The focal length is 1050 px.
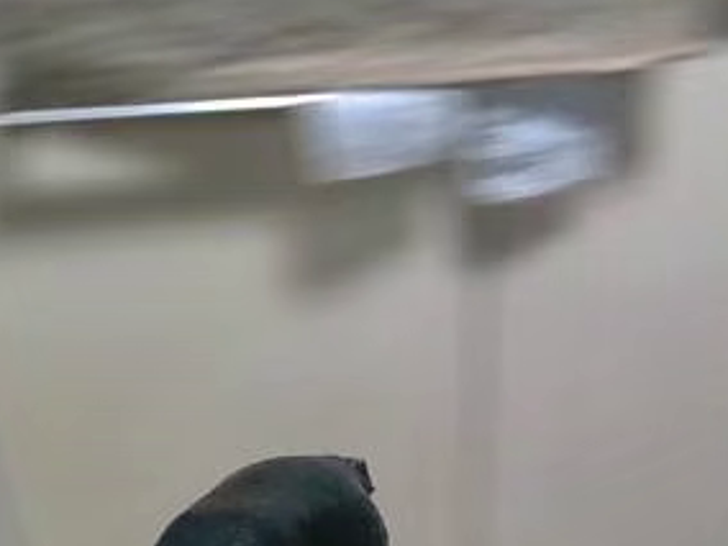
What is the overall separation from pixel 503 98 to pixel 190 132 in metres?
0.156

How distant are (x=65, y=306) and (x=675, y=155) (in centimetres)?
35.1

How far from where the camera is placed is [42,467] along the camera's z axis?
606 mm

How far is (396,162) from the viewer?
21.13 inches

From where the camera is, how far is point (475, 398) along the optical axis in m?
0.663

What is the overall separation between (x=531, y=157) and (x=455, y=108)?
0.054 m

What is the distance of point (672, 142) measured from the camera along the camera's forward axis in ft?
2.018

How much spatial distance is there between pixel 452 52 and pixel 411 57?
2.1 centimetres

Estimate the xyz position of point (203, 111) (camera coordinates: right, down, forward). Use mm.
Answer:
(-71, -73, 515)

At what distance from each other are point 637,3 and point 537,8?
55 millimetres

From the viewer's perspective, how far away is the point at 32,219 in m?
0.539

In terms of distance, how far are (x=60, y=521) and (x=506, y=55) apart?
36.3cm

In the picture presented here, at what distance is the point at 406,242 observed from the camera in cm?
59.7

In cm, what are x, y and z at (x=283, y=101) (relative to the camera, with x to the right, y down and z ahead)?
(-3.6, -8.0, 52.1)

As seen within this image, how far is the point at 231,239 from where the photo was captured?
56.8 cm

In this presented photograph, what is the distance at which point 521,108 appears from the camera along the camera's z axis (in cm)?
55.4

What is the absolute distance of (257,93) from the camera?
0.519m

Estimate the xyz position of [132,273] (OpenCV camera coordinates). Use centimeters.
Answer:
(-11.5, 0.2, 56.3)
